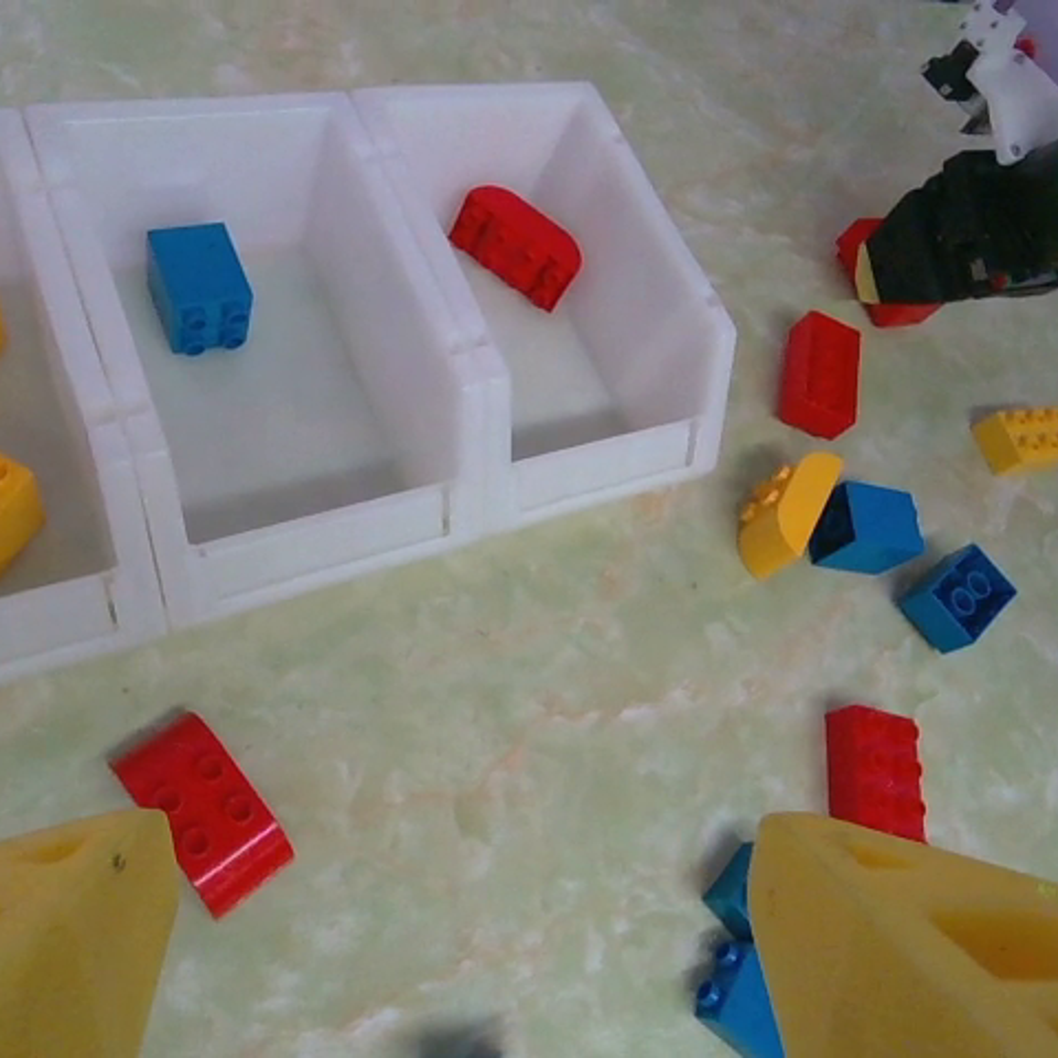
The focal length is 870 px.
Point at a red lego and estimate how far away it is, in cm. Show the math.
Pixel: (228, 838)
Edges: (153, 737), (257, 885)
Span in pixels = √((257 − 153)² + (885 − 737)²) = 181 px
Real span ≈ 5.9 cm
Distance = focal length × real span / span in pixels = 870 × 5.9 / 181 = 28.4 cm
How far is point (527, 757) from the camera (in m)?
0.338
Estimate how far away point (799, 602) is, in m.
0.408
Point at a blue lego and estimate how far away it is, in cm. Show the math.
Pixel: (199, 287)
Edges: (189, 228), (210, 348)
Span in pixels = √((210 − 189)² + (348 − 228)²) = 122 px
Real span ≈ 4.7 cm
Distance = focal length × real span / span in pixels = 870 × 4.7 / 122 = 33.5 cm
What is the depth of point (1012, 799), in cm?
39.9
